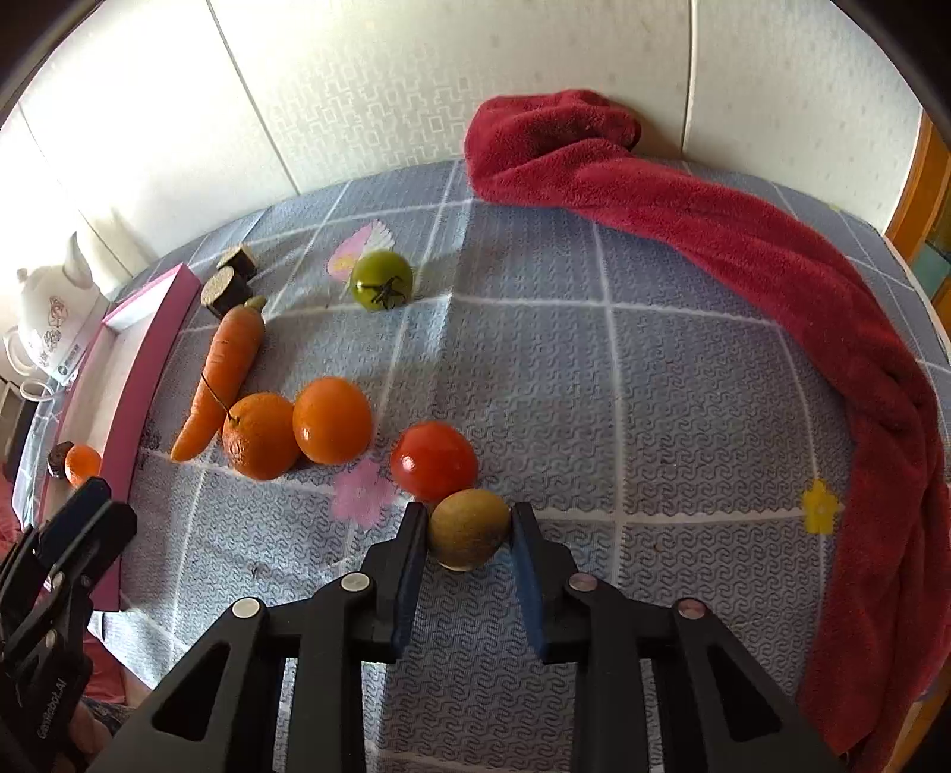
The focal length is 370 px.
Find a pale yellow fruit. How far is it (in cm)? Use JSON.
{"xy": [470, 521], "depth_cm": 10.6}
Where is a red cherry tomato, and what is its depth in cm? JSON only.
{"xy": [434, 462], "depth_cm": 12.0}
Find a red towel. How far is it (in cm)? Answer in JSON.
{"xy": [550, 148], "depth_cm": 18.0}
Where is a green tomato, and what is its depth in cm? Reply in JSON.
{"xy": [381, 277], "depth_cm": 16.7}
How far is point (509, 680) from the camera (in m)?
0.103
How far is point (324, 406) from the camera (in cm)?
13.1
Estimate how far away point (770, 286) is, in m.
0.132
